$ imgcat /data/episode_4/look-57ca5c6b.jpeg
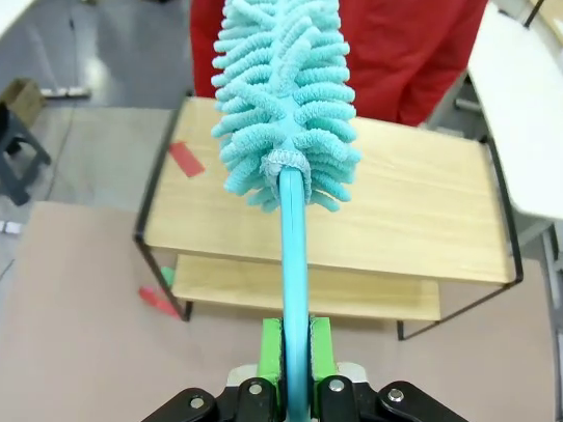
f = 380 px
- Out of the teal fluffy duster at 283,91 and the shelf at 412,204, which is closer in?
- The teal fluffy duster
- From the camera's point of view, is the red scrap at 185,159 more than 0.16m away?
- Yes
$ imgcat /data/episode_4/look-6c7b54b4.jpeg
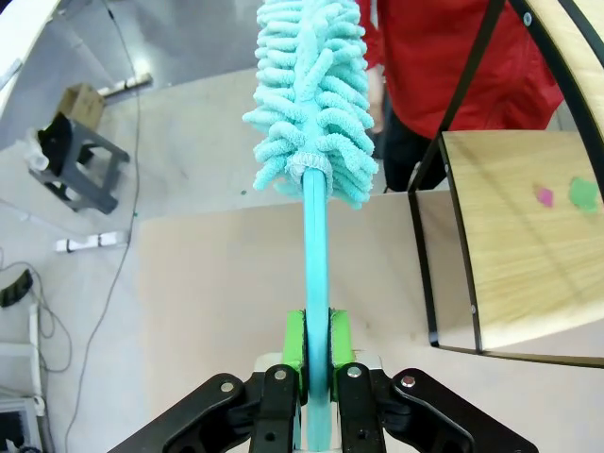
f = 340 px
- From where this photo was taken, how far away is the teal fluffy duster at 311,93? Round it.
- 0.15m
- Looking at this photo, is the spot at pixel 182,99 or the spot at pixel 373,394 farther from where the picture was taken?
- The spot at pixel 182,99
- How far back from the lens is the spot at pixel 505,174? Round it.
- 0.28m
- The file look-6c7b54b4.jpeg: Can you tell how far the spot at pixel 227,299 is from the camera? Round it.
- 0.43m
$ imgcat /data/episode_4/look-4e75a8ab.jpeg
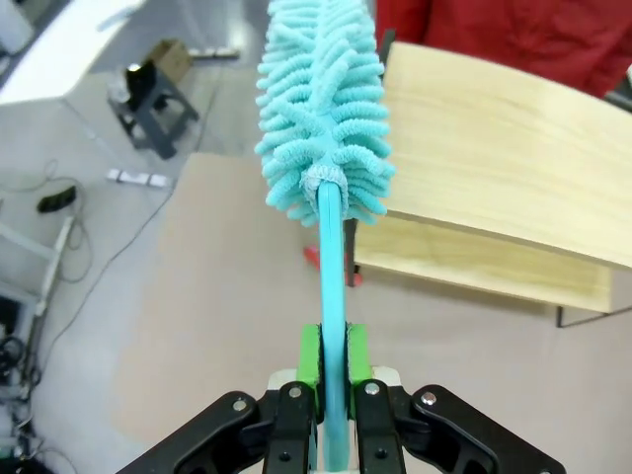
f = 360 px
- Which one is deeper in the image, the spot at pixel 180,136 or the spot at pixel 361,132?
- The spot at pixel 180,136
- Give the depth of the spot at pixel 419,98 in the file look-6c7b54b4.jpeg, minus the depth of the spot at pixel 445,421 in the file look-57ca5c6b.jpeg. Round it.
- 0.43m
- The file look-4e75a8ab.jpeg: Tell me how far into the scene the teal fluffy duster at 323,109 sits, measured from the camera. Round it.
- 0.14m
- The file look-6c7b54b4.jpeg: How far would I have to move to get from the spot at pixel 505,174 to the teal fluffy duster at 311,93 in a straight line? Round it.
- 0.22m
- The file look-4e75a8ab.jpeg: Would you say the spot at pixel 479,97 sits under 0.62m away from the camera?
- Yes
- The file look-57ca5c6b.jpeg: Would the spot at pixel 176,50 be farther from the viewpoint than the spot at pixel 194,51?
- Yes
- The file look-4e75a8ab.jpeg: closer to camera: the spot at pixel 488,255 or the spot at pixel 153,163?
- The spot at pixel 488,255
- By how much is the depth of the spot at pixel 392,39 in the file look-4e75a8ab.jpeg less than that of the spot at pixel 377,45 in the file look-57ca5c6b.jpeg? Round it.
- 0.21m
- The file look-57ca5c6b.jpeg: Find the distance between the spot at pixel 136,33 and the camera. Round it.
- 2.41m
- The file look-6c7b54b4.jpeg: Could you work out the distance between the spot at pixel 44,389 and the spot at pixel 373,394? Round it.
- 1.96m
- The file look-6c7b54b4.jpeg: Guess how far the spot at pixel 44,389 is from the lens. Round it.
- 1.26m
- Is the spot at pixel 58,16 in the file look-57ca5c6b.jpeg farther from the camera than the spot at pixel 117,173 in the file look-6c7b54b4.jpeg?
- Yes
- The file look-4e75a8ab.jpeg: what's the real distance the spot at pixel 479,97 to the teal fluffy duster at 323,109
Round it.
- 0.24m
